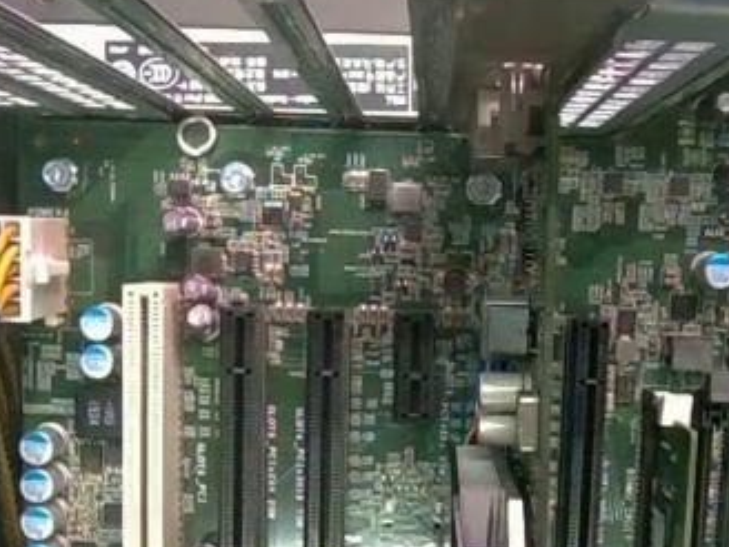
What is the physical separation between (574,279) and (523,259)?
0.044 feet

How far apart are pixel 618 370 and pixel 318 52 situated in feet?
0.365

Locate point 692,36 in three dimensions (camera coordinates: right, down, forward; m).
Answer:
(0.041, -0.030, 0.108)

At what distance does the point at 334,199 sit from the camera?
21.1cm

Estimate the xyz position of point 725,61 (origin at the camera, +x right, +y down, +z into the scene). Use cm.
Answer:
(5.2, -3.1, 12.4)

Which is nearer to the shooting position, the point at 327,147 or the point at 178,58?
the point at 178,58

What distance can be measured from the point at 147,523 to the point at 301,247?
2.88 inches

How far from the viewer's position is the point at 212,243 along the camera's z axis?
0.213m

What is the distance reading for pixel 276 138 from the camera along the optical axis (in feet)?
0.694

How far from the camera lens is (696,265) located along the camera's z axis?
0.660ft

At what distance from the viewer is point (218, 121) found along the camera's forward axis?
0.212 m

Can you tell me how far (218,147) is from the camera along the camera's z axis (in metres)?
0.212

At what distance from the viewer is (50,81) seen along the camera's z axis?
16.9 cm

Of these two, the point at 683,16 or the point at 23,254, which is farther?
the point at 23,254

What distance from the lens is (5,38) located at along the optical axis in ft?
0.444

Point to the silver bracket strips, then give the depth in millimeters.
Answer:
(276, 3), 110 millimeters

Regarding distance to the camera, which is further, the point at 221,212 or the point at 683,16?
the point at 221,212
